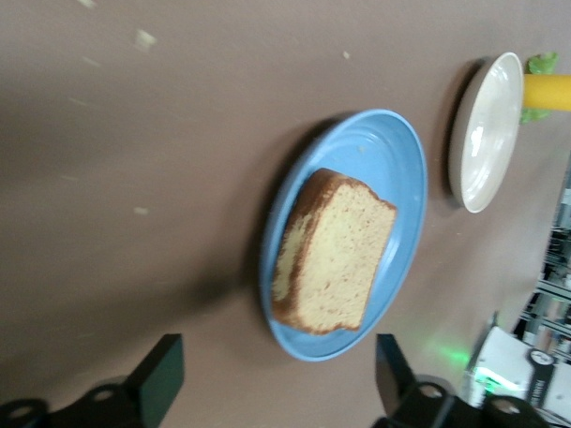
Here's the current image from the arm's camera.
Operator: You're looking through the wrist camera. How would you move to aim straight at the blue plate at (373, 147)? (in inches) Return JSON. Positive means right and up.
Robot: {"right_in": 2.6, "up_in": 3.9}
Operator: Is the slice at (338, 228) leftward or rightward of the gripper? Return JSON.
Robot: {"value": "right"}
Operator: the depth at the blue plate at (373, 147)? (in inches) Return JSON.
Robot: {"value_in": 11.5}
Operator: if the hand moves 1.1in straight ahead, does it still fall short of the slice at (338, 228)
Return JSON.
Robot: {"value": true}
